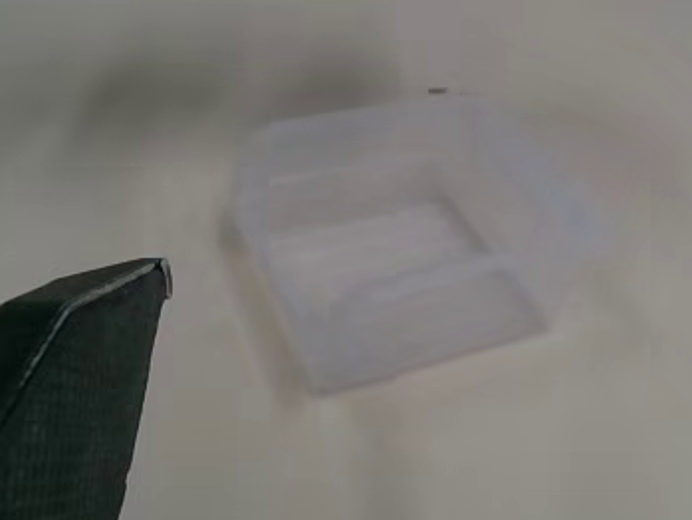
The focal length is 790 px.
Give me the depth of the box near (x=399, y=241). Use a full sentence.
The box near (x=399, y=241) appears at a camera distance of 308 millimeters.
Give me the depth of the spot at pixel (x=375, y=407). Use a full sentence.
The spot at pixel (x=375, y=407) appears at a camera distance of 252 millimeters.
Give me the depth of the spot at pixel (x=482, y=229). Use a full sentence.
The spot at pixel (x=482, y=229) appears at a camera distance of 316 millimeters.
Give me the depth of the spot at pixel (x=177, y=193). Use a full sentence.
The spot at pixel (x=177, y=193) appears at a camera distance of 327 millimeters.
Give me the depth of the spot at pixel (x=377, y=439). Use a full sentence.
The spot at pixel (x=377, y=439) appears at a camera distance of 243 millimeters.
Give me the depth of the spot at pixel (x=459, y=405). Use a full sentence.
The spot at pixel (x=459, y=405) appears at a camera distance of 253 millimeters.
